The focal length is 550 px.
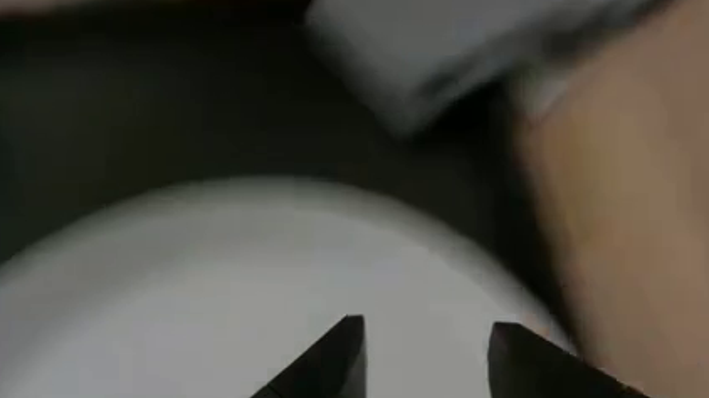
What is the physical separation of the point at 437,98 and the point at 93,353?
228 mm

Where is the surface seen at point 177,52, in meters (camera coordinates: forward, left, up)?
(0.372, 0.116, 0.095)

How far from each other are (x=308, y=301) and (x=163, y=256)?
78 millimetres

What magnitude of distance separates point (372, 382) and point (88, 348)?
0.129 meters

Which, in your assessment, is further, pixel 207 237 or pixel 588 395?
pixel 207 237

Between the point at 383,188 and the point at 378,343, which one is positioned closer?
the point at 378,343

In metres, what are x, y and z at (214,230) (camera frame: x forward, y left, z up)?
(0.282, 0.072, -0.017)

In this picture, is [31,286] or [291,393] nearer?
[291,393]

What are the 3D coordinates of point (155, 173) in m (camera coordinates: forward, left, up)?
(0.312, 0.111, 0.014)

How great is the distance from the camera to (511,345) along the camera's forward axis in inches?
3.49

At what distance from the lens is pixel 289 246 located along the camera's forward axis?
274 mm

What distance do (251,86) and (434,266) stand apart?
6.73 inches

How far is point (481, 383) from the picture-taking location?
0.738 feet

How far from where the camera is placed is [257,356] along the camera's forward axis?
0.241 metres

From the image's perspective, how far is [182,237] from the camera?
0.920 feet

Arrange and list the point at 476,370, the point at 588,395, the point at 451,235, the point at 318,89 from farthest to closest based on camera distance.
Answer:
the point at 318,89
the point at 451,235
the point at 476,370
the point at 588,395

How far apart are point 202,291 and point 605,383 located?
21.9 cm

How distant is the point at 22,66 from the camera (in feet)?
1.198

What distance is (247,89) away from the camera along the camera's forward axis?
1.149ft

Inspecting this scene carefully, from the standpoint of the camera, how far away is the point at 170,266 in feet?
0.890

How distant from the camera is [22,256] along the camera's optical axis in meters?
0.282

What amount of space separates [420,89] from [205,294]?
174 millimetres

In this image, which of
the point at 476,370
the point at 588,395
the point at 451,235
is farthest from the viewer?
the point at 451,235
